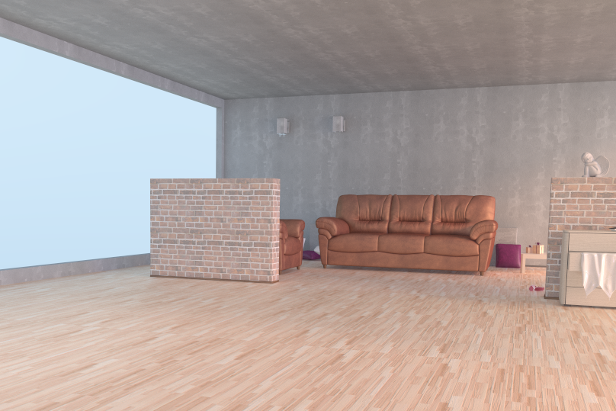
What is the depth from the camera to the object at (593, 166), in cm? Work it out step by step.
Edges: (581, 160), (609, 160)
True span parallel to the image plane ≈ 23.2 cm
Span in pixels = 609 - 581 = 28 px
Focal length ≈ 680 px
Depth = focal length × true span / span in pixels = 680 × 23.2 / 28 = 563.4 cm
